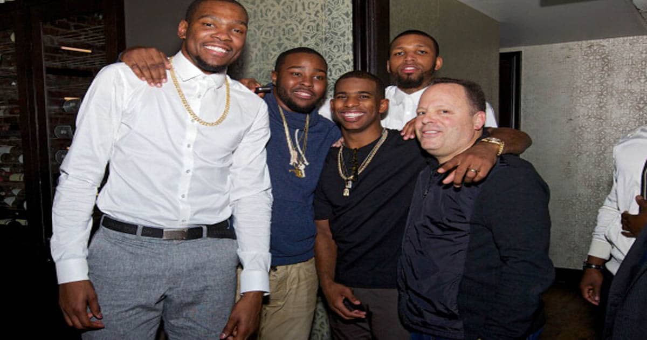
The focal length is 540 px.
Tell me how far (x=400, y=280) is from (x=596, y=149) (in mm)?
4429

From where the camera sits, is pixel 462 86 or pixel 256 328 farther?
pixel 256 328

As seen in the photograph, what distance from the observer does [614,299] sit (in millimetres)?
1255

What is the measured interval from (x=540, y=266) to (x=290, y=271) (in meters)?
1.09

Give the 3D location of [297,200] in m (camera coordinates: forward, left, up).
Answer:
(2.13, 0.10, -0.12)

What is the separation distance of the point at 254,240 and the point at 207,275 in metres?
0.21

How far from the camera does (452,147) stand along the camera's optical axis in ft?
5.17

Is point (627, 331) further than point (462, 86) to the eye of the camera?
No

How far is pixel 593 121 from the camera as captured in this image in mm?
5320

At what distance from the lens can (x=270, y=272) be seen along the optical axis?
86.0 inches

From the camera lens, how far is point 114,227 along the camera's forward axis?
1691 millimetres

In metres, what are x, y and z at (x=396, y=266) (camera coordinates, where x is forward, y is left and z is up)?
(1.97, -0.27, -0.35)

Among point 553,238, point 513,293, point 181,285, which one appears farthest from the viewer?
point 553,238

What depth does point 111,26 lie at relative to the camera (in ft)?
9.80

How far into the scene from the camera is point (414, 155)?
201 cm

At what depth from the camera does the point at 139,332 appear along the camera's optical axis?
1.69 metres

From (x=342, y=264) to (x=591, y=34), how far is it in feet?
13.8

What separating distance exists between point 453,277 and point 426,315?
149 millimetres

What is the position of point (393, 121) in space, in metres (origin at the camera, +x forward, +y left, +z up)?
(2.39, -0.31, 0.22)

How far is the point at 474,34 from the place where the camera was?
14.7 feet

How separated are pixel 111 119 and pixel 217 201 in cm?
42

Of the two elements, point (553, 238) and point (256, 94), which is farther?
point (553, 238)

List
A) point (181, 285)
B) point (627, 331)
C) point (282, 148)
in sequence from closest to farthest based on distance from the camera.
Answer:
point (627, 331) < point (181, 285) < point (282, 148)
